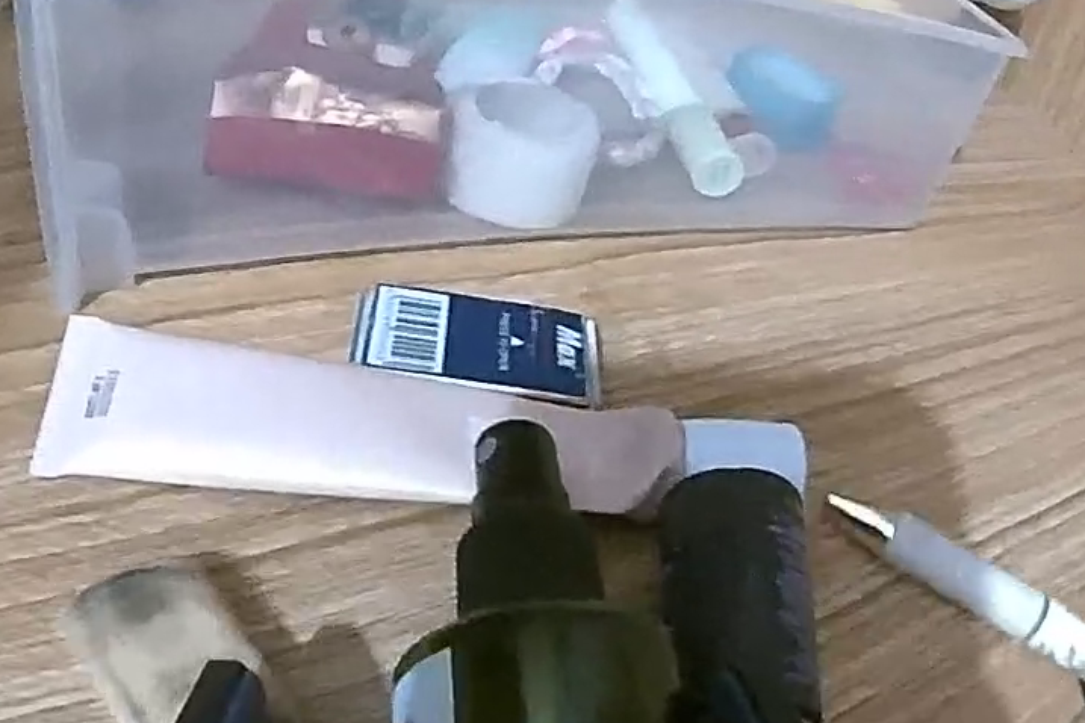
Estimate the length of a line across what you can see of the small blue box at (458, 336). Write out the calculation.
Actual size: about 5.2 cm
Edge pixels: (355, 317), (598, 363)
Apparent size = sqrt((598 - 355)^2 + (363 - 317)^2) = 247 px
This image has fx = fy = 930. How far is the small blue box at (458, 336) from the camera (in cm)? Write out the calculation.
Depth = focal length * actual size / apparent size = 930 * 5.2 / 247 = 19.6 cm
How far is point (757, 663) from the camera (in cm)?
13.0
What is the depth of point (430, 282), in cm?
21.2
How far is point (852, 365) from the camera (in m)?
0.222
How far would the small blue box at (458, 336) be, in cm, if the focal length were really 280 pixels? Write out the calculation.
Depth = focal length * actual size / apparent size = 280 * 5.2 / 247 = 5.9 cm
